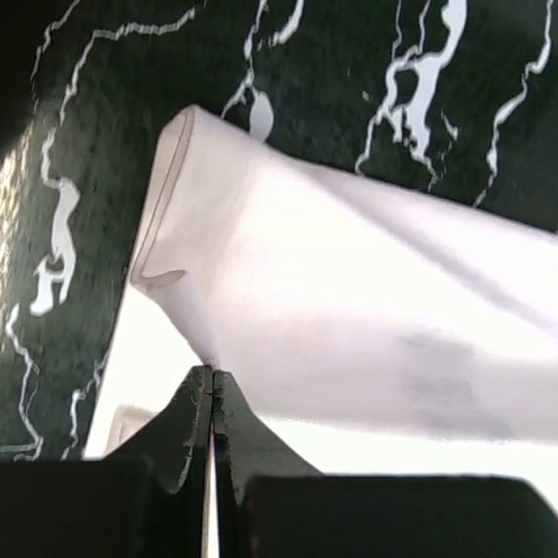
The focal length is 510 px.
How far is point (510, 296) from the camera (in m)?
0.22
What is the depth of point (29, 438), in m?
0.22
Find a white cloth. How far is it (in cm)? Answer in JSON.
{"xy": [380, 307], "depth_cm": 21.2}
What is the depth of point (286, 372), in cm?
21.7
